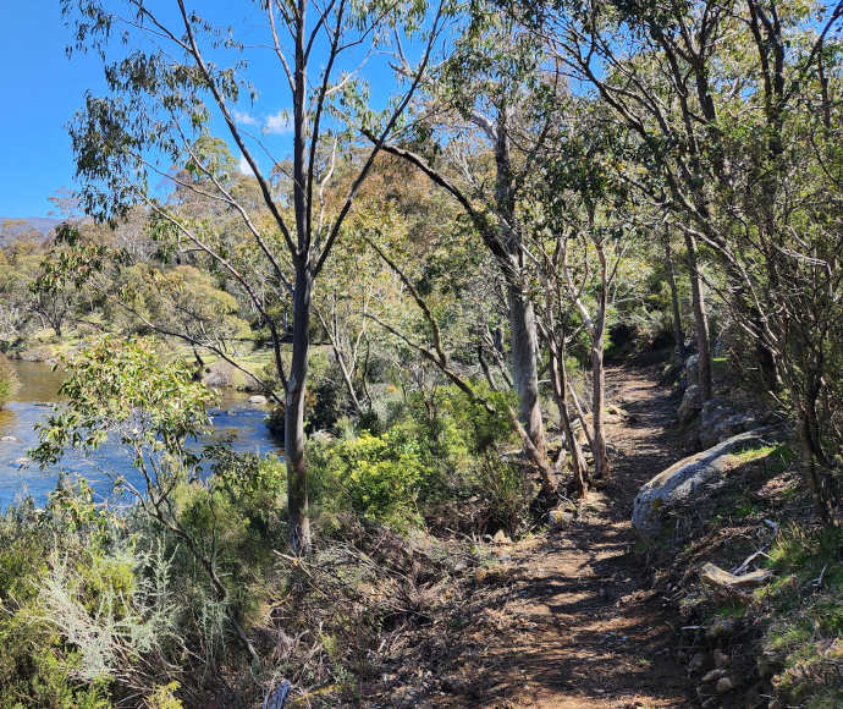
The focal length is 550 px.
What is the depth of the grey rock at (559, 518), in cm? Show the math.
Edges: (547, 518), (574, 518)
Real size ≈ 38.4 cm
Size in pixels = 574 - 547 = 27 px
Distance from the camera = focal length · real size / size in pixels = 550 · 38.4 / 27 = 782.2 cm
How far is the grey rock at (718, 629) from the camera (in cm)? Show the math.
Edges: (705, 632), (736, 623)
Real size ≈ 21.7 cm
Size in pixels = √((736 - 705)² + (632 - 623)²) = 32 px
Distance from the camera = focal length · real size / size in pixels = 550 · 21.7 / 32 = 373.0 cm
